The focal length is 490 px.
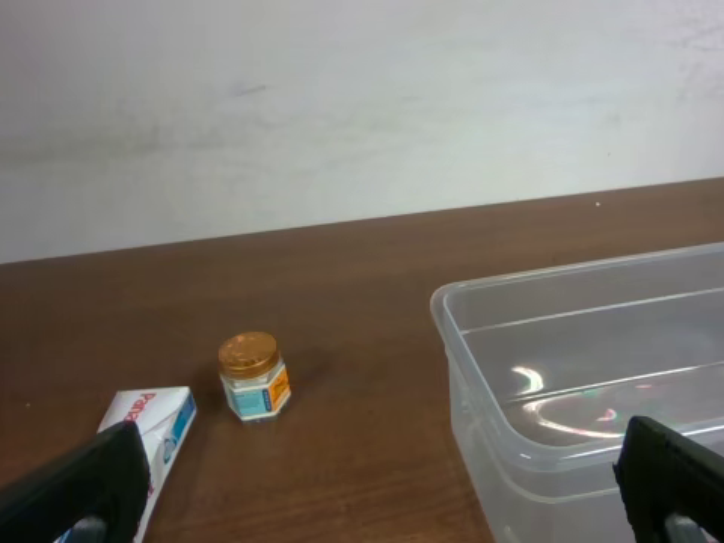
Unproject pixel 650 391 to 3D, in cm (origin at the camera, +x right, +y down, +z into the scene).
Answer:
(19.8, 8.2, 32.3)

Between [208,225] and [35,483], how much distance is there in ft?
1.87

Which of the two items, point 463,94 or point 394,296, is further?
point 463,94

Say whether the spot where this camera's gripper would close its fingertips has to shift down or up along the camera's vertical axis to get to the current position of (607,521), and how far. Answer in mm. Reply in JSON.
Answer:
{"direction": "down", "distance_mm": 81}

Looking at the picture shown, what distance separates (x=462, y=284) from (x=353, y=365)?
135 millimetres

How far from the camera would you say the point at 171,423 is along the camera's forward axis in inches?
11.80

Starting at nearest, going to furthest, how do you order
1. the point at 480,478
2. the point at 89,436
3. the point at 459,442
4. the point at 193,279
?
1. the point at 480,478
2. the point at 459,442
3. the point at 89,436
4. the point at 193,279

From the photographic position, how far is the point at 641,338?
31.7cm

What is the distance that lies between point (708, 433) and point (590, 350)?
129mm

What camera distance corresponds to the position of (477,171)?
0.62 metres

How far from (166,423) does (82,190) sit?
39.4 cm

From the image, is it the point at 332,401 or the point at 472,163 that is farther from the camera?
the point at 472,163

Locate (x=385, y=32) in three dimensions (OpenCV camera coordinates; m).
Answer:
(0.026, -0.264, 0.539)

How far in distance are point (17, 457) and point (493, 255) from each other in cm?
43.7

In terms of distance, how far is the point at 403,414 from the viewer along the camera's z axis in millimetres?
333

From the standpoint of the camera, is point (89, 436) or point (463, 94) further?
point (463, 94)

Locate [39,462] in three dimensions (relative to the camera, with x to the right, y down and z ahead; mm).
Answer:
(-209, 124, 327)

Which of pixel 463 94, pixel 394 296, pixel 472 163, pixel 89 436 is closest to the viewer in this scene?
pixel 89 436

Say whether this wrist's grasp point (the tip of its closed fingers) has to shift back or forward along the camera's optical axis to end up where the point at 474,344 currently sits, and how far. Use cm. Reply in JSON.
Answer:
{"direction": "forward", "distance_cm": 20.6}

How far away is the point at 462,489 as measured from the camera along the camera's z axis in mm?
276

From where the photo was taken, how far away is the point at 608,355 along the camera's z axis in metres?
0.32

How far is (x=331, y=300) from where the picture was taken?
46.9cm

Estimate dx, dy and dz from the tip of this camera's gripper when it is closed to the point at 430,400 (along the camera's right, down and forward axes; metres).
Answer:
(0.044, 0.056, 0.245)

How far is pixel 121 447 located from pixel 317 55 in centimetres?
52.8

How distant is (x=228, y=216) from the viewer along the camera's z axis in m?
0.61

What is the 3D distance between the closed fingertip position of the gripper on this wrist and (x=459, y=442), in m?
0.23

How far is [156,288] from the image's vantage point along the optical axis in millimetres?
521
